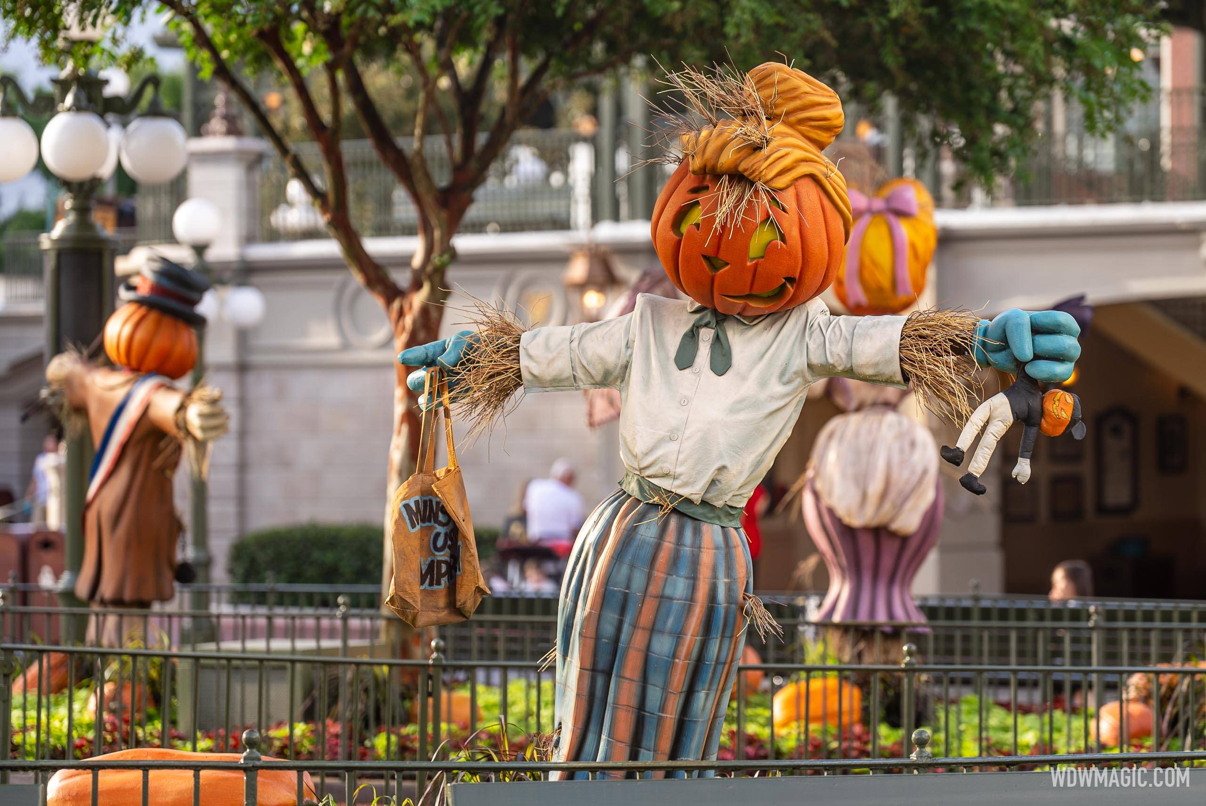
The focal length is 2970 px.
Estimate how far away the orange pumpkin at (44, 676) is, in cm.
1615.6
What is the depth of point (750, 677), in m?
18.06
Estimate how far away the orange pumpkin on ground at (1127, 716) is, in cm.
1521.9
